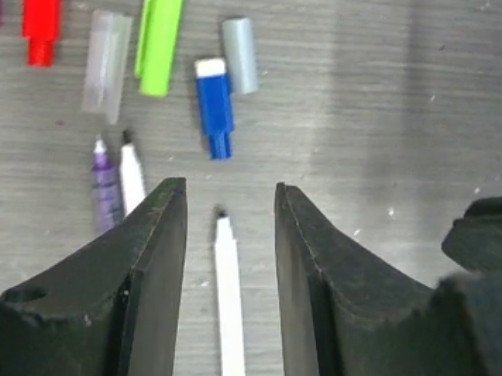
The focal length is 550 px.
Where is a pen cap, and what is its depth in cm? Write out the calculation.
Location: (157, 41)
Edge pixels: (138, 38), (176, 44)
Size in the image = sqrt((176 - 138)^2 + (44 - 38)^2) = 38 px
Physical size: about 1.6 cm
Depth = focal length * physical size / size in the image = 550 * 1.6 / 38 = 23.2 cm
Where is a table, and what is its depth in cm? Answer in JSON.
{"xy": [420, 73], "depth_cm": 24.9}
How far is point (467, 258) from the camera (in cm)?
18.1
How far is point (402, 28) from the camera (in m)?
0.245
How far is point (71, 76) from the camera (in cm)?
22.1
